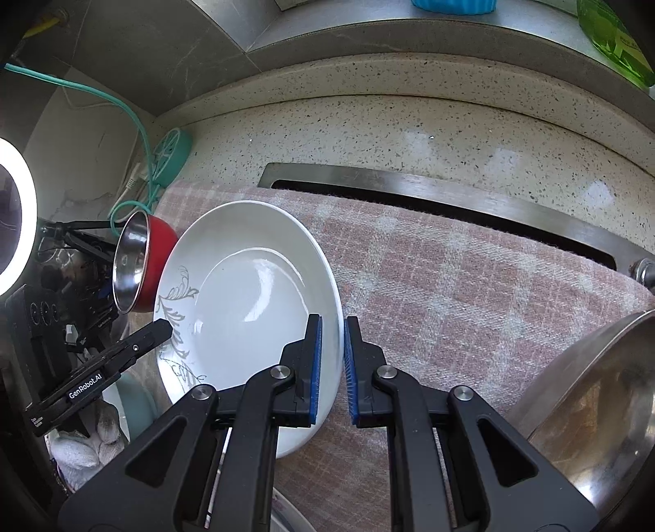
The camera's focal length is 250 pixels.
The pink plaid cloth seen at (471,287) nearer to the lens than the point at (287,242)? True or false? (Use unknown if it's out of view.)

true

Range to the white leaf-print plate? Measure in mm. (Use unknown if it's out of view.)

about 183 mm

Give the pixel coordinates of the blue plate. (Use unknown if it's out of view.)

unknown

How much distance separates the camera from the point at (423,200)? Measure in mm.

about 181 mm

